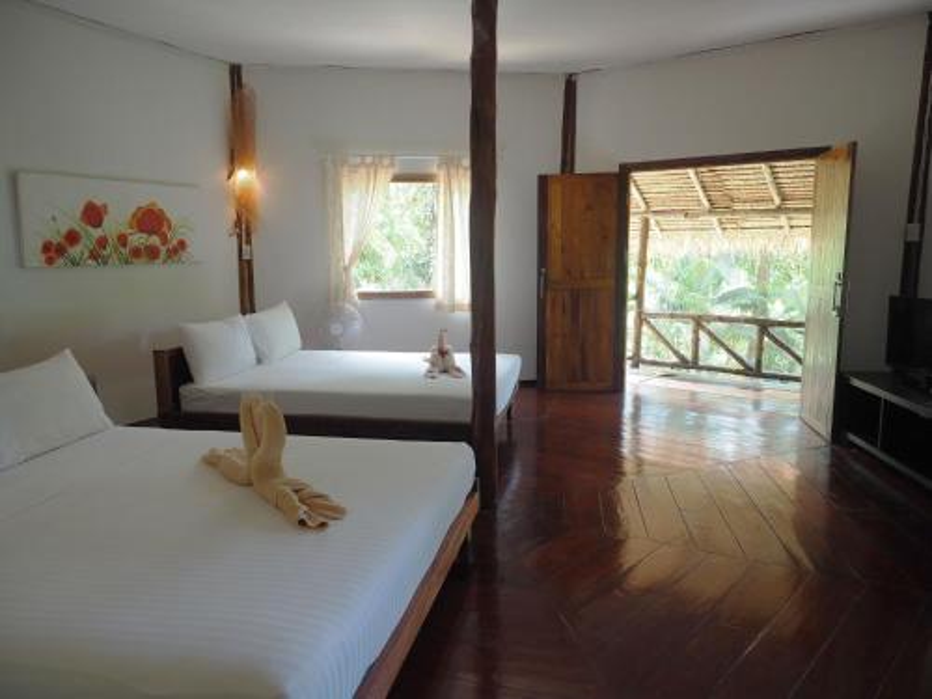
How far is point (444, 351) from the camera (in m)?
4.086
